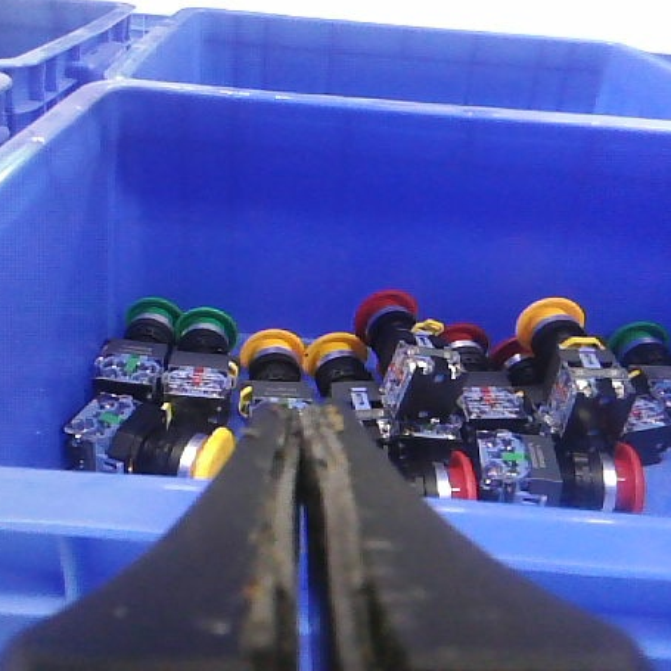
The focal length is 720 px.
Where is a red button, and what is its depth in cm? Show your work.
Position in the image: (387, 314)
Endpoints: (367, 346), (405, 292)
Apparent size = √((405 - 367)² + (346 - 292)²) = 66 px
Real size ≈ 3.9 cm
Depth = focal length × real size / apparent size = 720 × 3.9 / 66 = 42.5 cm
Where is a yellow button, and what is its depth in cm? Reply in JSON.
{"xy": [550, 322], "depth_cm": 41.7}
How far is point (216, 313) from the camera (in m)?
0.43
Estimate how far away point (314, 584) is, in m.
0.11
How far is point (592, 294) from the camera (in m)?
0.46
